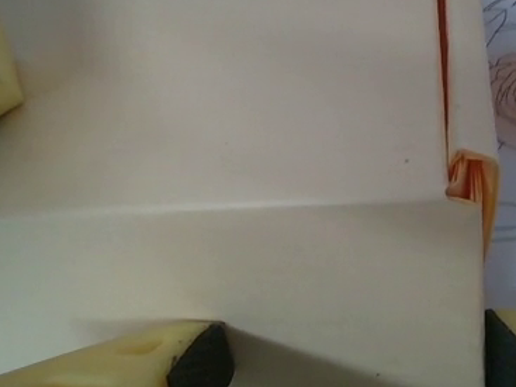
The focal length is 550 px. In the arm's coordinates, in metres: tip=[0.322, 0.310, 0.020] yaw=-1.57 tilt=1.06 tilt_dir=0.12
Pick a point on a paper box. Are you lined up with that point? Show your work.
Paper box: at (248, 144)
Where the gripper would land if lowered straight down: (348, 339)
Gap right in the picture ≈ -0.008 m
Gap up in the picture ≈ 0.022 m
Picture right, in the arm's axes = (cos(yaw), sin(yaw)) = (cos(-1.57), sin(-1.57)) = (0.001, -1.000)
Picture up, in the arm's axes = (-sin(yaw), cos(yaw)) = (1.000, 0.001)
Move = gap right × picture right + gap up × picture up = -0.008 × (0.001, -1.000) + 0.022 × (1.000, 0.001) = (0.022, 0.008) m
Target = tip + move = (0.322, 0.310) + (0.022, 0.008) = (0.344, 0.318) m
Distance to move = √(0.022² + 0.008²) = 0.023 m
Lined up (within 0.02 m)? 0.023 ≥ 0.02, so no
